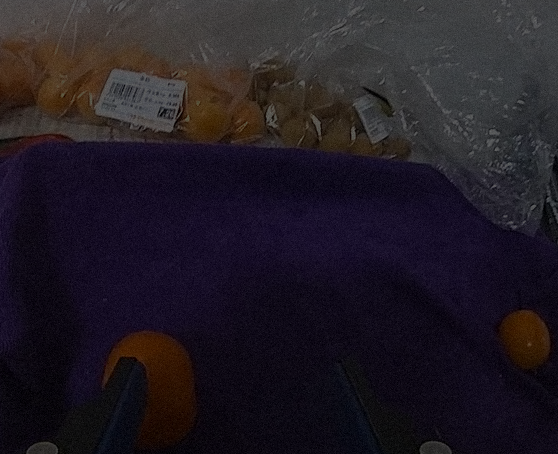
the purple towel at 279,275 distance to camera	23 cm.
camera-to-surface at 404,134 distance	31 cm.
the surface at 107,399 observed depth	9 cm.
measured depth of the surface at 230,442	16 cm.
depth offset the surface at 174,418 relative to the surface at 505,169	-17 cm.
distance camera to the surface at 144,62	29 cm.
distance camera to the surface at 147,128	28 cm.
